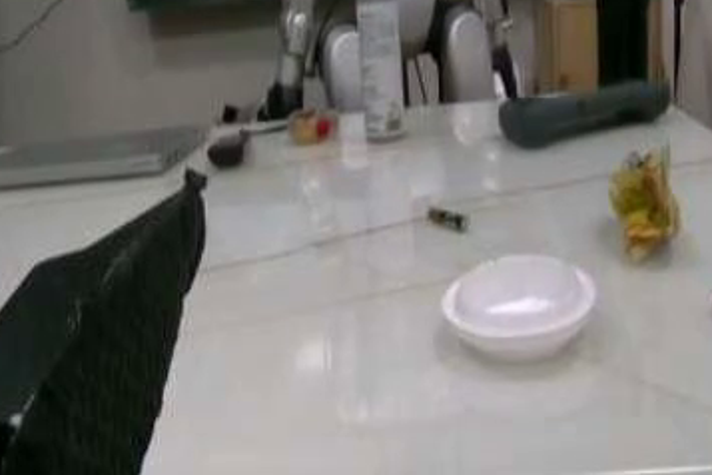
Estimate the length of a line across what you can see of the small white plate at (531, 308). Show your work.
Physical size ≈ 9.2 cm
Edge pixels: (441, 308), (595, 308)
Apparent size = 595 − 441 = 154 px
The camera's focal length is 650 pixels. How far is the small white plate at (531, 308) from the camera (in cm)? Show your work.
Distance from the camera = focal length × physical size / apparent size = 650 × 9.2 / 154 = 38.8 cm
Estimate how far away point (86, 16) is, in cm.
263.2
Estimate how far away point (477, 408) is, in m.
0.35
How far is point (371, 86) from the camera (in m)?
0.84
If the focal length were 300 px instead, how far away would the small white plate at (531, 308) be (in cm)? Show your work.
Distance from the camera = focal length × physical size / apparent size = 300 × 9.2 / 154 = 17.9 cm
